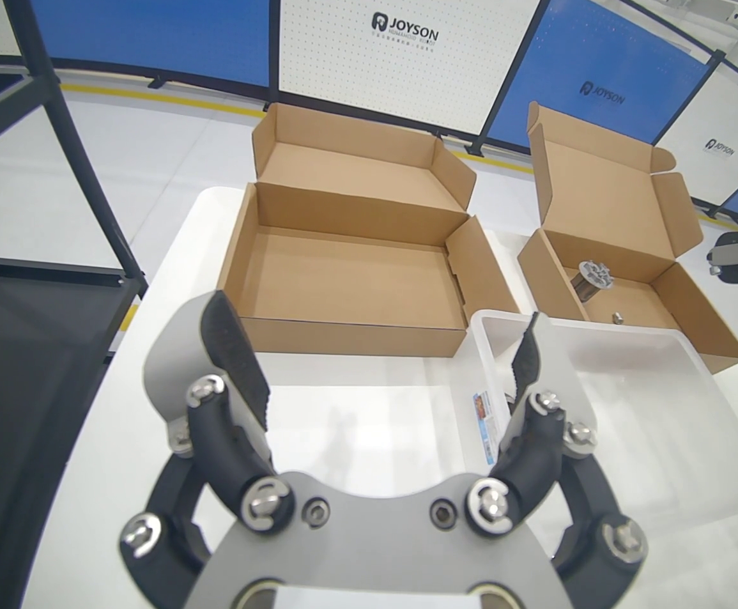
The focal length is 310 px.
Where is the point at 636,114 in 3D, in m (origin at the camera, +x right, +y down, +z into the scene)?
(1.973, -1.408, 2.072)

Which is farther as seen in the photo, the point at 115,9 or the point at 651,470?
the point at 115,9

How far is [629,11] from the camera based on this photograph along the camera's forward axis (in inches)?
62.14

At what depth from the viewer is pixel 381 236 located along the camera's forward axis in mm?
471

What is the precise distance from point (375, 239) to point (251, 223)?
0.609 feet

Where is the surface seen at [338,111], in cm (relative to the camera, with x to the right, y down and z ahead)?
(-19.1, -119.9, 185.6)

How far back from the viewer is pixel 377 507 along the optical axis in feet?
0.199

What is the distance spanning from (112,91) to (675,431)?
2.747m

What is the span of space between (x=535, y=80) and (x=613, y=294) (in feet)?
6.764

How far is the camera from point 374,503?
6.1 cm

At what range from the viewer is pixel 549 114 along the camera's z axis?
21.21 inches

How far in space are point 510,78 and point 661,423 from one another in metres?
2.209

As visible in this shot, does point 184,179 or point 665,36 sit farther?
point 665,36

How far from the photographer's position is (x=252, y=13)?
4.715 feet

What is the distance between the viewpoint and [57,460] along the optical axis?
1.185 feet

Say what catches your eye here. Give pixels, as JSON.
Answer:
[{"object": "clear tray", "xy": [601, 332]}]

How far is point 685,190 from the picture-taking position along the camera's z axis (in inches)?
21.19

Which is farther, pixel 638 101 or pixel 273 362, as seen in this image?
pixel 638 101
